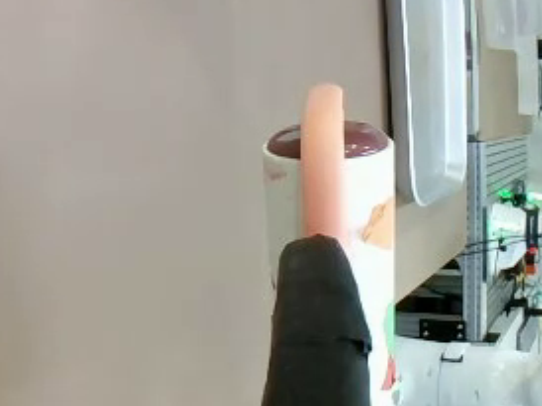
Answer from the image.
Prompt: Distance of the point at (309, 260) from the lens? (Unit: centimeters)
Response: Somewhere near 15.7 cm.

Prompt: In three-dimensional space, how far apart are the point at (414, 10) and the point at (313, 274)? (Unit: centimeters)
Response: Around 80.4 cm, point to point.

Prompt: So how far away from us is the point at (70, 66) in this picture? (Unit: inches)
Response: Its depth is about 14.4 in.

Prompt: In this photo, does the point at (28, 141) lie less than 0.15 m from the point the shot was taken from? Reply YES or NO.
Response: NO

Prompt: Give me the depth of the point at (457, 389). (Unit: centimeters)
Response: The depth is 101.7 cm.

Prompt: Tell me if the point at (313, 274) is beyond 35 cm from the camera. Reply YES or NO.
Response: NO

